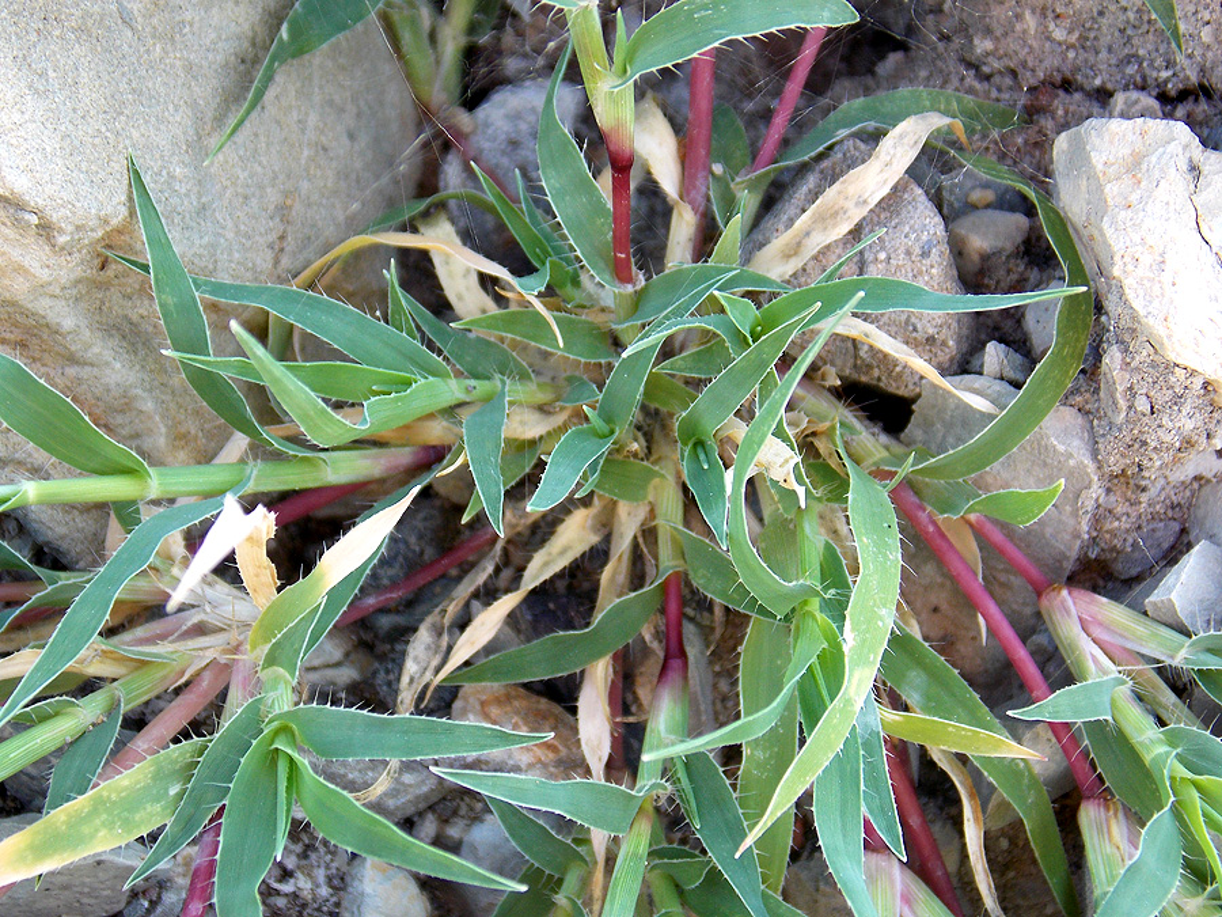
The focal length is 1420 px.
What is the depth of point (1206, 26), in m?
0.263
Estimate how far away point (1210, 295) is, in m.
0.237
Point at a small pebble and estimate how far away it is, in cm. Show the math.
Position in the image: (985, 239)
Edge pixels: (953, 256), (1024, 216)
Size in pixels = sqrt((1024 - 953)^2 + (256 - 216)^2) = 81 px
True size ≈ 1.5 cm
Distance from the camera = focal length * true size / size in pixels = 1420 * 1.5 / 81 = 26.3 cm
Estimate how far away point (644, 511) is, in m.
0.261
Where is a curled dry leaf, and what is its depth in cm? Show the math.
Position in the image: (847, 199)
Edge pixels: (761, 272), (942, 114)
Size in pixels = sqrt((942 - 761)^2 + (272 - 114)^2) = 240 px
True size ≈ 4.3 cm
Distance from the camera = focal length * true size / size in pixels = 1420 * 4.3 / 240 = 25.4 cm
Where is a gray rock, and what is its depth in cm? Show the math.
Position in the image: (1036, 540)
Edge pixels: (971, 681), (1014, 390)
Size in pixels = sqrt((1014 - 971)^2 + (681 - 390)^2) = 294 px
True size ≈ 5.4 cm
Distance from the camera = focal length * true size / size in pixels = 1420 * 5.4 / 294 = 26.1 cm
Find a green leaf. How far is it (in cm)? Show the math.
Position in the image: (858, 636)
Edge pixels: (756, 836), (887, 497)
Size in pixels = sqrt((887 - 756)^2 + (836 - 497)^2) = 363 px
True size ≈ 5.1 cm
Distance from the camera = focal length * true size / size in pixels = 1420 * 5.1 / 363 = 20.0 cm
